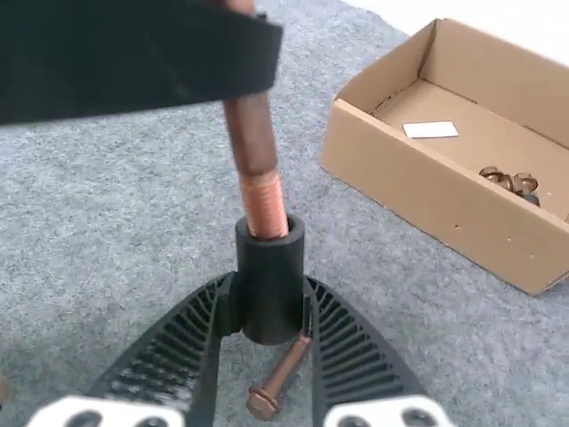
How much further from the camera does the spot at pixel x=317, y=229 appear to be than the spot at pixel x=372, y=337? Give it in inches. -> Something like 7.9 inches.
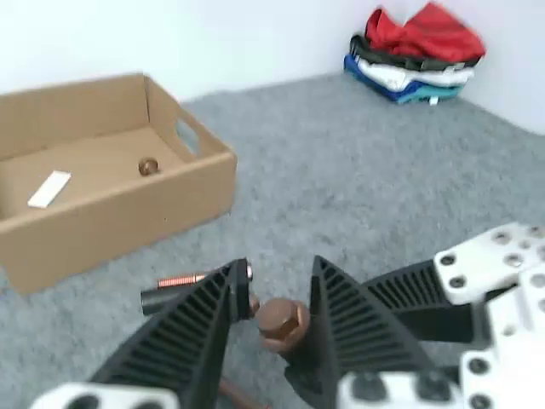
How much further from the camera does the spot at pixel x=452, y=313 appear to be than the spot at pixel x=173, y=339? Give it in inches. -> Something like 1.8 inches.
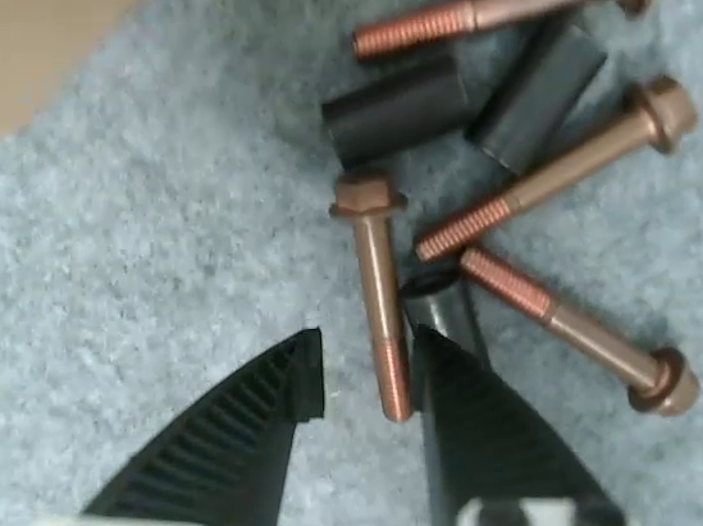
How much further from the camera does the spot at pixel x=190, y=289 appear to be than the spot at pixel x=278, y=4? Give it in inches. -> Something like 1.0 inches.
